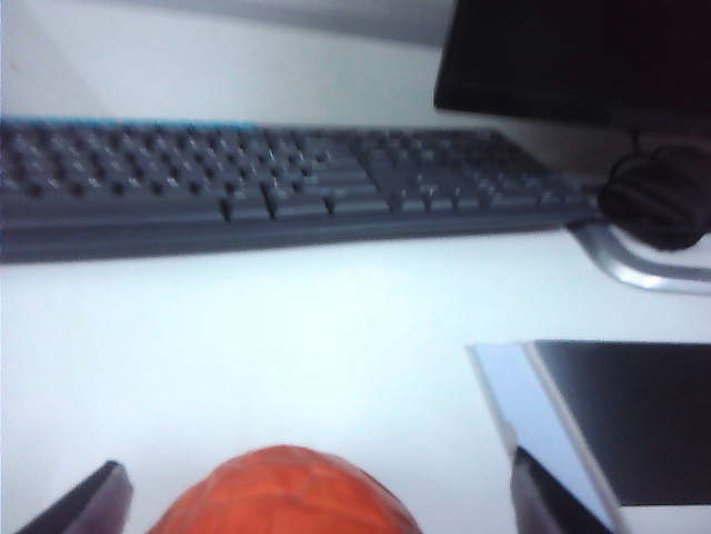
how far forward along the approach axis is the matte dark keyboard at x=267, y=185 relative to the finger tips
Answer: 214 mm
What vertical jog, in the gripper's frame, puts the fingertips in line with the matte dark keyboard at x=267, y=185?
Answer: Down: 20 mm
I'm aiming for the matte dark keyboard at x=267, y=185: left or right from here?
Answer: Left
